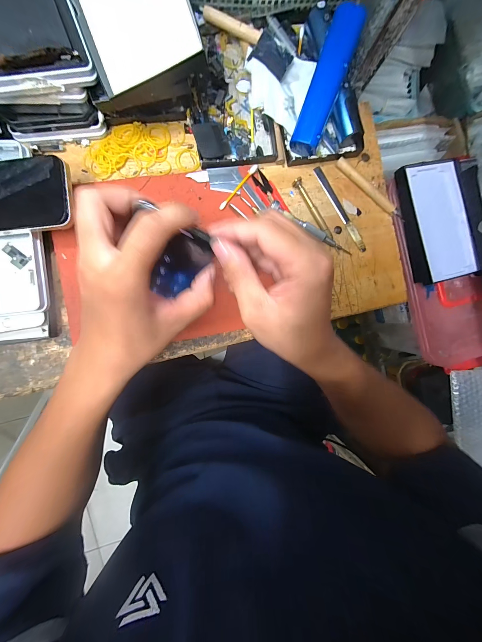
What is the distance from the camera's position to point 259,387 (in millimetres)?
481

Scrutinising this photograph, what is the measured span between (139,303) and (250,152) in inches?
10.11

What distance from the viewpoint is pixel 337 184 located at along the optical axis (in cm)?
32.4

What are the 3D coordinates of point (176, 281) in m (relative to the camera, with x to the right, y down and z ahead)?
(-0.060, -0.037, 0.222)

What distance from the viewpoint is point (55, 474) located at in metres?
0.225

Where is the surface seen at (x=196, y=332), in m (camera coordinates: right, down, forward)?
(-0.058, 0.014, 0.307)

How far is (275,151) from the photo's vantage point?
30.7 centimetres

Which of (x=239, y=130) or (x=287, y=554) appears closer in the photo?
(x=287, y=554)

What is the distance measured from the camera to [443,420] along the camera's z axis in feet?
1.348

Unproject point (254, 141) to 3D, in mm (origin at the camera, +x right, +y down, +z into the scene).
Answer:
(17, -228, 303)

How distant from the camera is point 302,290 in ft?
0.532

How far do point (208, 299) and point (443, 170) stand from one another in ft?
1.337

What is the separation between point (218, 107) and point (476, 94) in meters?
0.520

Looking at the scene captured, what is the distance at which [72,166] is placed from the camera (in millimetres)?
285

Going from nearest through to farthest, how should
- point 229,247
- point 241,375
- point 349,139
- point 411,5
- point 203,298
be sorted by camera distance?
point 229,247
point 203,298
point 411,5
point 349,139
point 241,375

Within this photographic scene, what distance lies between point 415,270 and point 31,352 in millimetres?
528

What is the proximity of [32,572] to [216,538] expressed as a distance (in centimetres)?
15.2

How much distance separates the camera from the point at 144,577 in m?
0.208

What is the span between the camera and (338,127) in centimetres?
30.8

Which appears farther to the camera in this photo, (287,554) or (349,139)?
(349,139)

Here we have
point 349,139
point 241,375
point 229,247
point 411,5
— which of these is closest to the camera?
point 229,247

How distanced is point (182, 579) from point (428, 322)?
1.445ft

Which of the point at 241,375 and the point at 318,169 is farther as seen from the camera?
the point at 241,375
